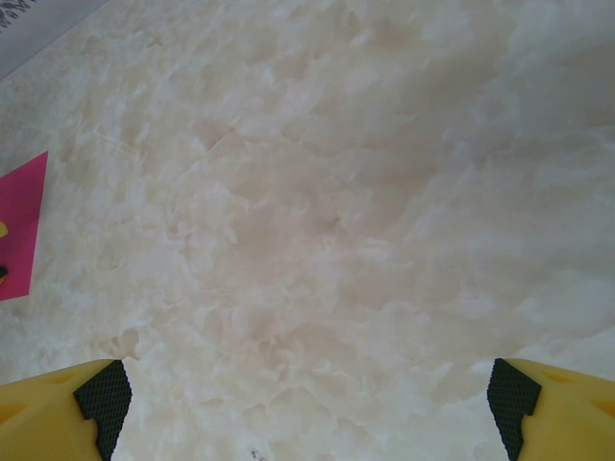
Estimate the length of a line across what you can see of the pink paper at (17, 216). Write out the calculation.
True size ≈ 18.8 cm
Edge pixels: (6, 299), (24, 164)
Size in pixels = √((24 - 6)² + (299 - 164)²) = 136 px
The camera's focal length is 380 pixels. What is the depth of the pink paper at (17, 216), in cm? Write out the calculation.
Distance from the camera = focal length × true size / size in pixels = 380 × 18.8 / 136 = 52.5 cm
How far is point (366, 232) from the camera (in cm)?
22.8
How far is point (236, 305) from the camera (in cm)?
27.0
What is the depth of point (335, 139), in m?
0.253
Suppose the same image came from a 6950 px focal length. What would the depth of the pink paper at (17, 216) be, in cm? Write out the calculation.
Distance from the camera = focal length × true size / size in pixels = 6950 × 18.8 / 136 = 960.7 cm
